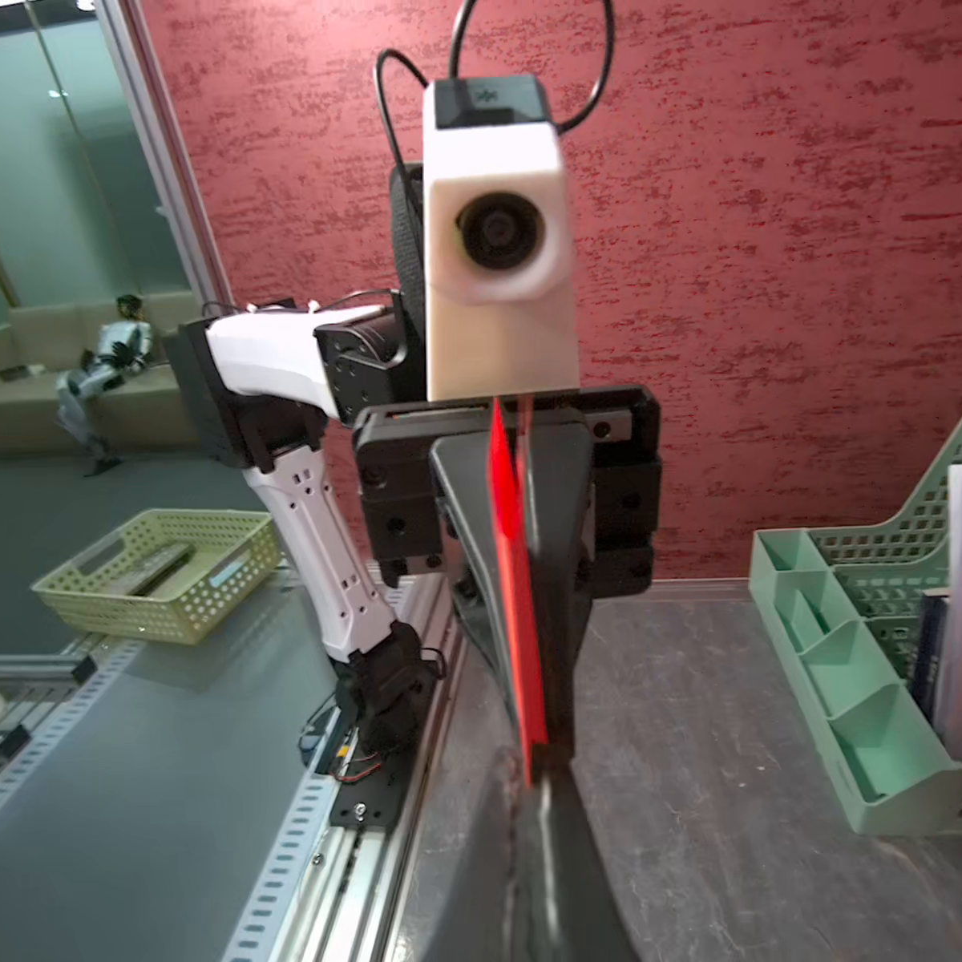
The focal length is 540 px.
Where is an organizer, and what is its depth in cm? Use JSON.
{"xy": [216, 586], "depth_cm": 79.6}
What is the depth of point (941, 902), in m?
0.440
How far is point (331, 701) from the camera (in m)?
0.676
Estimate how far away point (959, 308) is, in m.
0.655
